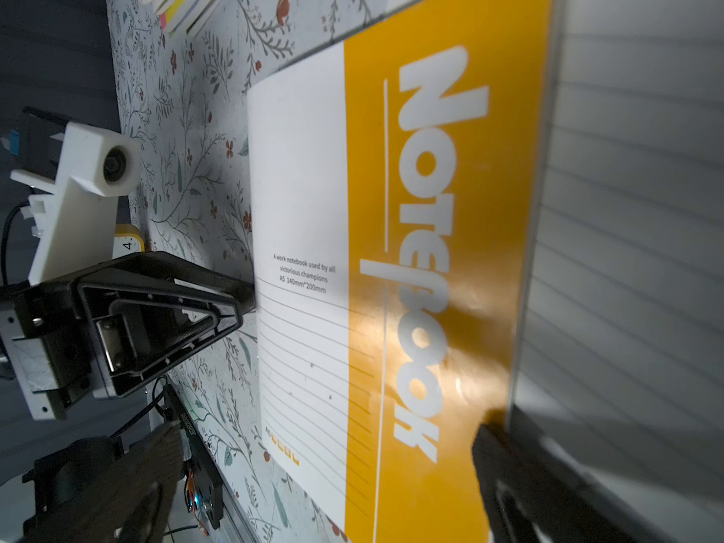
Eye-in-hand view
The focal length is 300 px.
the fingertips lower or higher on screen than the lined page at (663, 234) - Lower
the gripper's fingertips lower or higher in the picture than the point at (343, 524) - Higher
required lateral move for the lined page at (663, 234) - Right
